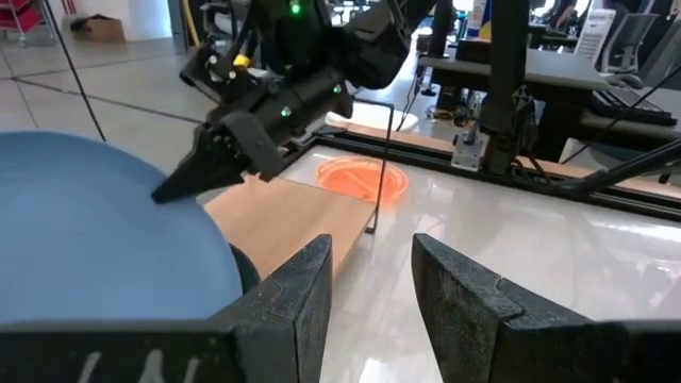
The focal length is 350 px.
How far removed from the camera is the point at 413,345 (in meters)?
0.335

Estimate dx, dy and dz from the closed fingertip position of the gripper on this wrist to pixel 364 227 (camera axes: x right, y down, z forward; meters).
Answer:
(0.016, 0.021, 0.316)

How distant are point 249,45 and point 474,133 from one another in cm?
58.1

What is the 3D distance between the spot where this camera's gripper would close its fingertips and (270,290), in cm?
4.7

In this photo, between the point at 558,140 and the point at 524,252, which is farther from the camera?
the point at 558,140

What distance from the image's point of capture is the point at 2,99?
316.9cm

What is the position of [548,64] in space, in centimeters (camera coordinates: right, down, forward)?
(59.2, -37.7, 98.4)

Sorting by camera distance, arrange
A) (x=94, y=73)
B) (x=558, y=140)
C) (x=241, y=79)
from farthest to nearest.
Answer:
(x=94, y=73) > (x=558, y=140) > (x=241, y=79)

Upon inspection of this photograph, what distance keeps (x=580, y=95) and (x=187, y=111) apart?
10.859 feet

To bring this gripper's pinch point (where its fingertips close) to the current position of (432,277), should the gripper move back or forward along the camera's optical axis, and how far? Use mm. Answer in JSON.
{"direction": "back", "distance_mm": 23}

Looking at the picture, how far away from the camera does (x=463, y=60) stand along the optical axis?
969 mm

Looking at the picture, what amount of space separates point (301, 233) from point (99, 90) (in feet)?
14.149

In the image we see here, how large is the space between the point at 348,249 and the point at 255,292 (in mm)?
319

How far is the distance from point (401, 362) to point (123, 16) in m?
6.560

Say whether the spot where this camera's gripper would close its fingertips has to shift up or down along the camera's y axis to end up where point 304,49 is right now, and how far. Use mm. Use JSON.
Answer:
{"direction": "up", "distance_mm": 147}

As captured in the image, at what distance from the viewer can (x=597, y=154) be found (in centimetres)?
87.1

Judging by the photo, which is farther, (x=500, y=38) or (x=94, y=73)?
(x=94, y=73)

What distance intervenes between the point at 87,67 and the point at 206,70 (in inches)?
211.84

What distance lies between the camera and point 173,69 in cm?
461.8

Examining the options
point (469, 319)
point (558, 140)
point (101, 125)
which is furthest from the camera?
point (101, 125)

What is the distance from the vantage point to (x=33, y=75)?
382.0 centimetres

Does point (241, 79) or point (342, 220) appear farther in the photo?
point (342, 220)

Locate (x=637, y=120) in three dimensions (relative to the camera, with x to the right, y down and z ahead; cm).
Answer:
(71.3, -18.0, 82.4)

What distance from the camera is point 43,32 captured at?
4.849m

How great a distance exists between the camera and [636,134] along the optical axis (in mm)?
806

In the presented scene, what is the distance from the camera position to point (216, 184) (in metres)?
0.306

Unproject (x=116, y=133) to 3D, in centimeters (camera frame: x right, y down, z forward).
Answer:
(-184.8, -50.1, 278.1)
